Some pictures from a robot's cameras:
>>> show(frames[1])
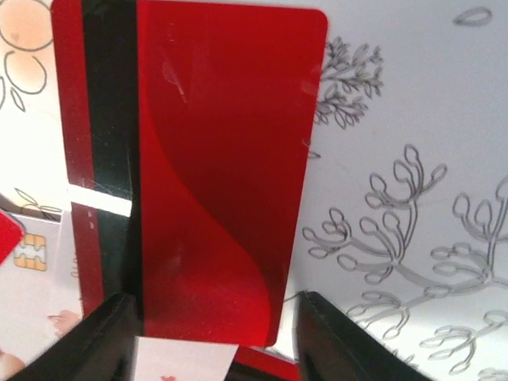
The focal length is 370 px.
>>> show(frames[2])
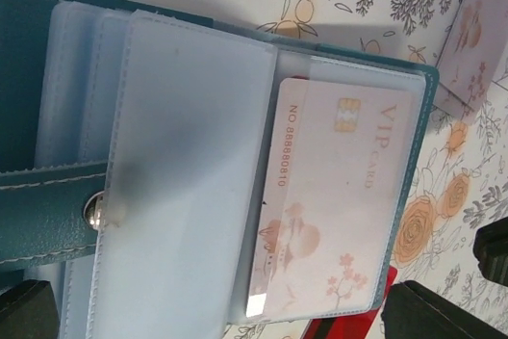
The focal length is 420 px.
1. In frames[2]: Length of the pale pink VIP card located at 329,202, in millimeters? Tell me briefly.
87 millimetres, roughly.
